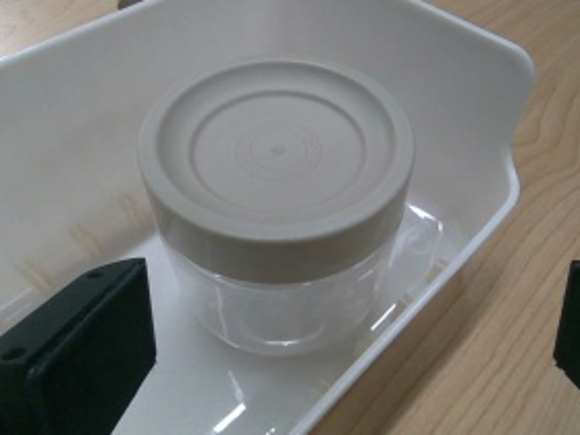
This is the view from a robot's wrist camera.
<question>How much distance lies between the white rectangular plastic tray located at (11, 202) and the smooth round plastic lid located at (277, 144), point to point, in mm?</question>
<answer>About 110 mm.</answer>
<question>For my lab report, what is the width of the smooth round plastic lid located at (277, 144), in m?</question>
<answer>About 0.072 m.</answer>
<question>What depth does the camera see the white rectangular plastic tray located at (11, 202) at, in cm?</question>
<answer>About 16.8 cm.</answer>
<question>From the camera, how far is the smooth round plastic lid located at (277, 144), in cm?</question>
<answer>About 13.4 cm.</answer>
